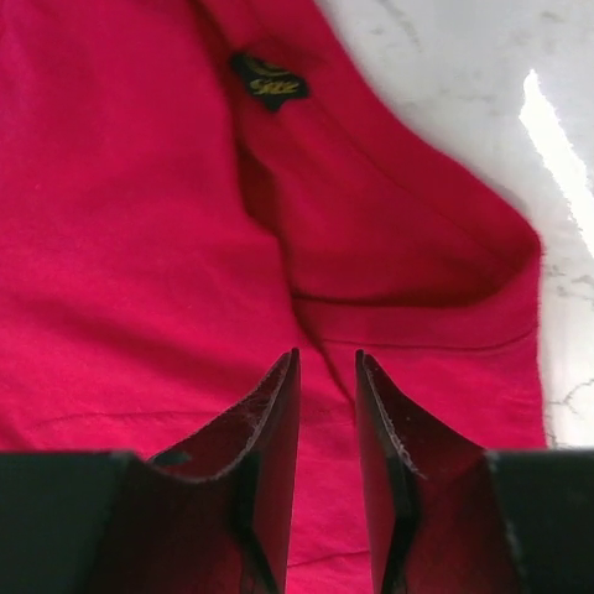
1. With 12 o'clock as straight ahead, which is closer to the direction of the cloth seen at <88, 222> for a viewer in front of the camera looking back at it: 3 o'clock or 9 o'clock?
3 o'clock
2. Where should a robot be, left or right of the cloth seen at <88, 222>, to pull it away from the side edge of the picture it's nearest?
right
